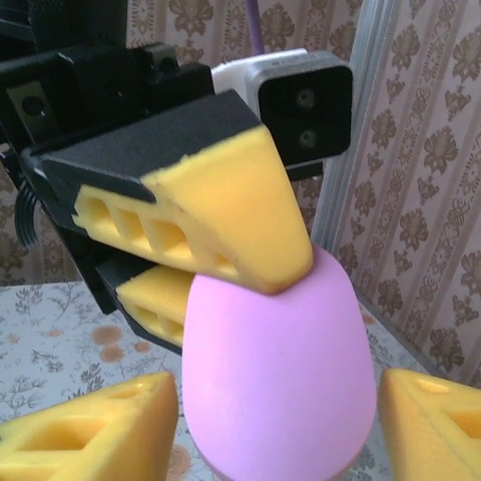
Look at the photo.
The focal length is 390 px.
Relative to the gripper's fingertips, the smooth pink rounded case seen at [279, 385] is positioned 0.0 inches to the left, 0.6 inches up and 0.5 inches back.
